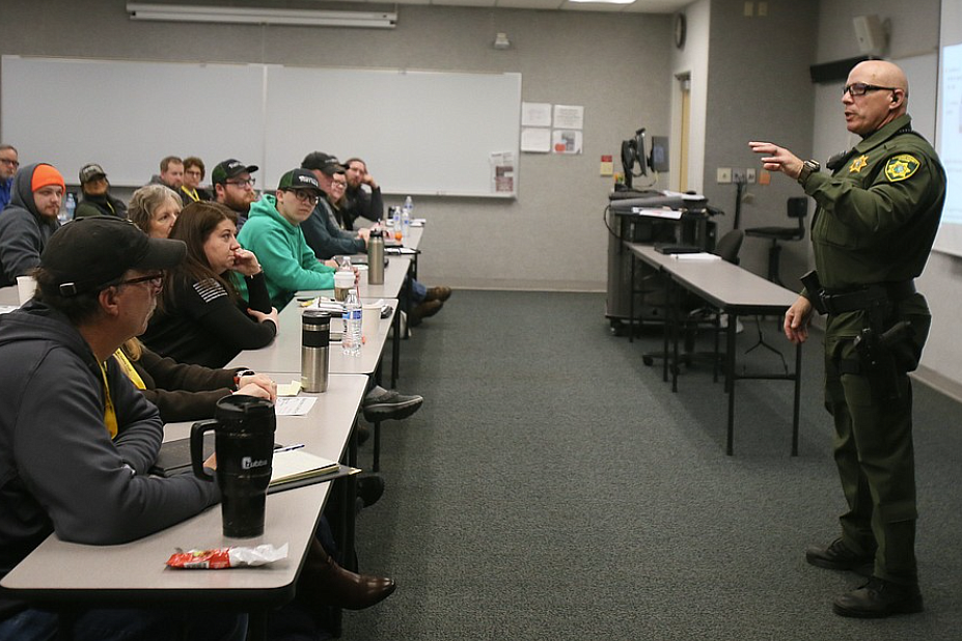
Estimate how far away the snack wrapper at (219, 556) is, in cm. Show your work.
Edge pixels: (166, 562), (288, 554)
Actual size ≈ 19.9 cm
Apparent size = √((288 - 166)² + (562 - 554)²) = 122 px
Focal length ≈ 980 px
Distance = focal length · actual size / apparent size = 980 · 19.9 / 122 = 159.9 cm
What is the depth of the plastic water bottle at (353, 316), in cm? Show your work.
Edge pixels: (352, 288), (352, 356)
Actual size ≈ 23.1 cm
Apparent size = 356 - 288 = 68 px
Distance = focal length · actual size / apparent size = 980 · 23.1 / 68 = 332.9 cm
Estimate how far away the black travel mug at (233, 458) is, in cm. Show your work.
Edge pixels: (236, 393), (224, 537)
Actual size ≈ 24.7 cm
Apparent size = √((236 - 224)² + (537 - 393)²) = 144 px
Distance = focal length · actual size / apparent size = 980 · 24.7 / 144 = 168.1 cm
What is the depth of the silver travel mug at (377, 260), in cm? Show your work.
Edge pixels: (375, 228), (377, 285)
Actual size ≈ 30.1 cm
Apparent size = √((377 - 375)² + (285 - 228)²) = 57 px
Distance = focal length · actual size / apparent size = 980 · 30.1 / 57 = 517.5 cm
